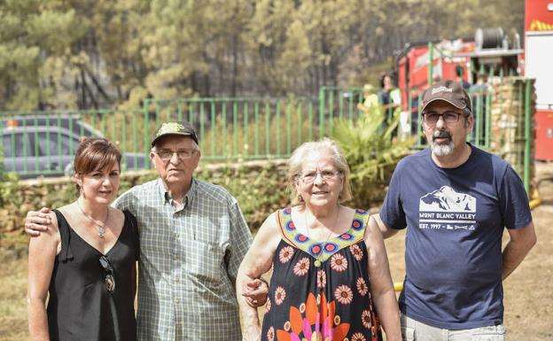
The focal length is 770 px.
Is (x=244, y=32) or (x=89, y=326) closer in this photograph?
(x=89, y=326)

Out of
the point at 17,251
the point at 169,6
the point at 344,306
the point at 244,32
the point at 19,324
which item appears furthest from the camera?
the point at 244,32

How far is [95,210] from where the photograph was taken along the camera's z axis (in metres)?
3.28

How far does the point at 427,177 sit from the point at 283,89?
959 inches

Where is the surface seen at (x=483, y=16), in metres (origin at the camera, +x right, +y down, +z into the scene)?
(8.28, -6.17, 30.80)

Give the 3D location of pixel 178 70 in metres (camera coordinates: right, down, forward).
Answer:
(-2.81, -2.88, 22.12)

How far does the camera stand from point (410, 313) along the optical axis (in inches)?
130

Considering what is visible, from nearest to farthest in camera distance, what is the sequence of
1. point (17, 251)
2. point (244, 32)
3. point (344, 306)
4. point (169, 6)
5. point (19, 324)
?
1. point (344, 306)
2. point (19, 324)
3. point (17, 251)
4. point (169, 6)
5. point (244, 32)

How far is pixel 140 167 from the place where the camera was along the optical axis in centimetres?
1155

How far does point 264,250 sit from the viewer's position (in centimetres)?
312

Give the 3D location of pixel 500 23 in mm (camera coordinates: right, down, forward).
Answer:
(8859, -5824, 30484)

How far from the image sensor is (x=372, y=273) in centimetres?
305

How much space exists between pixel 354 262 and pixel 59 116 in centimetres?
859

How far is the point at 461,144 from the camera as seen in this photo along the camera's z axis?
3.22m

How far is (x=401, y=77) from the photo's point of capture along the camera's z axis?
1841cm

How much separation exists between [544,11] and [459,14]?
1935 cm

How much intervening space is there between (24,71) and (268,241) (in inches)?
746

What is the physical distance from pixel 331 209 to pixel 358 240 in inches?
6.6

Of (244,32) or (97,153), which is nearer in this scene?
(97,153)

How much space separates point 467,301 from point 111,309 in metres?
1.49

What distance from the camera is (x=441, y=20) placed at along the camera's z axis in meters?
31.1

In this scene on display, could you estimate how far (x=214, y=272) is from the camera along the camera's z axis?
135 inches

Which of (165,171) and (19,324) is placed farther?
(19,324)
